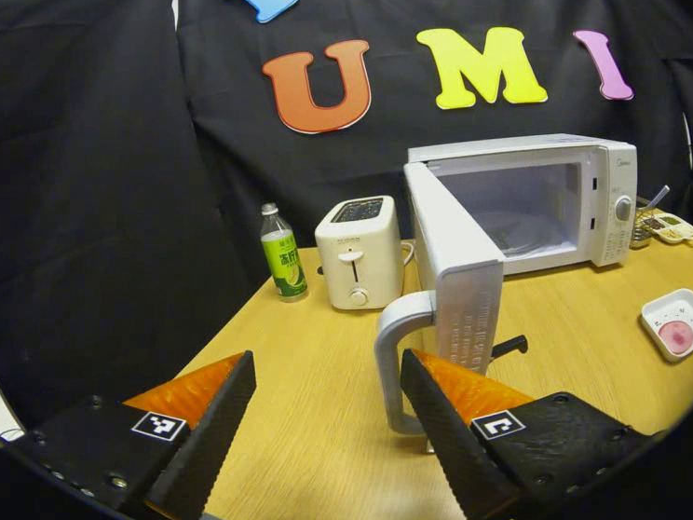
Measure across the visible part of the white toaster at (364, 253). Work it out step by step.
Physical size ≈ 12.2 cm
Edges: (320, 261), (400, 248)
Size in the image = √((400 - 320)² + (261 - 248)²) = 81 px
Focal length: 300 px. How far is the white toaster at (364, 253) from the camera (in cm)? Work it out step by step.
Depth = focal length × physical size / size in the image = 300 × 12.2 / 81 = 45.2 cm
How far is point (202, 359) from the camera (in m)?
0.371
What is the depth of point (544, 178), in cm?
48.4
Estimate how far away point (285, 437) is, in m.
0.230
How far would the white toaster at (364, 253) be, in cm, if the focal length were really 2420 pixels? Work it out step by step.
Depth = focal length × physical size / size in the image = 2420 × 12.2 / 81 = 364.5 cm
